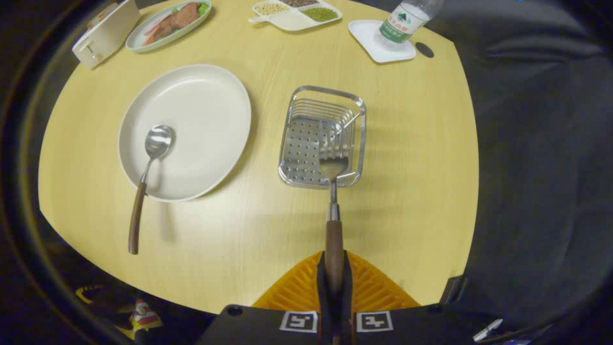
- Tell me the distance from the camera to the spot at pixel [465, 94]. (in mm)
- Approximately 382 millimeters
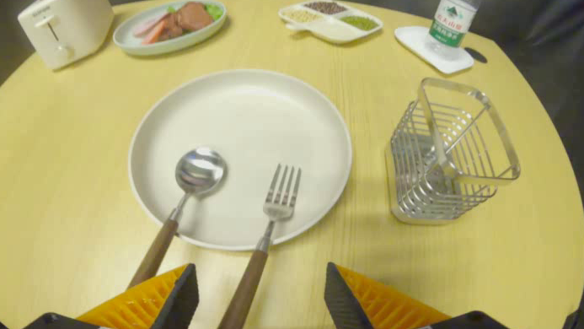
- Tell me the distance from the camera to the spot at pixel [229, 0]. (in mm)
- Approximately 501 millimeters
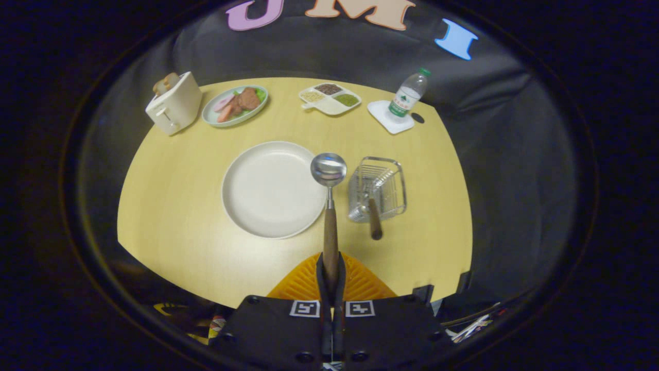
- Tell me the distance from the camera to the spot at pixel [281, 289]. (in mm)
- Approximately 81 millimeters
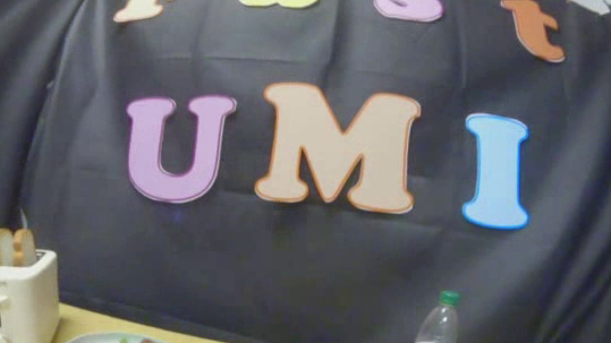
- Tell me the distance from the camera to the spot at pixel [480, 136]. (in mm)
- Approximately 830 millimeters
